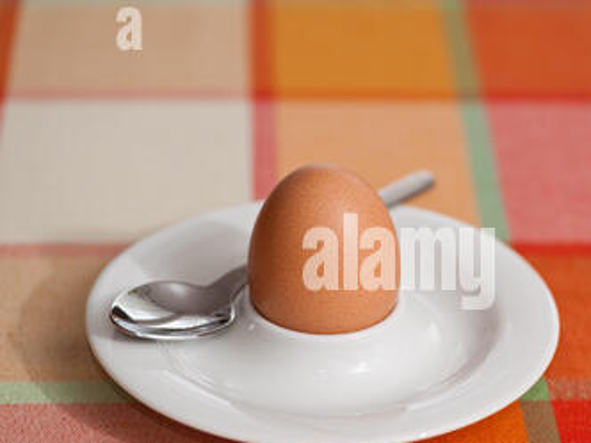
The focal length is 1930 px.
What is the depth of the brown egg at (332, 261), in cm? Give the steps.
Opposite edges: (322, 165), (322, 335)
Physical span parallel to the image plane ≈ 4.7 cm
Apparent span = 335 - 165 = 170 px
Distance = focal length · physical span / apparent span = 1930 · 4.7 / 170 = 53.4 cm
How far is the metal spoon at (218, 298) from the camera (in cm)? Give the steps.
Opposite edges: (110, 319), (433, 185)
Physical span parallel to the image plane ≈ 10.0 cm
Apparent span = √((433 - 110)² + (319 - 185)²) = 350 px
Distance = focal length · physical span / apparent span = 1930 · 10.0 / 350 = 55.1 cm
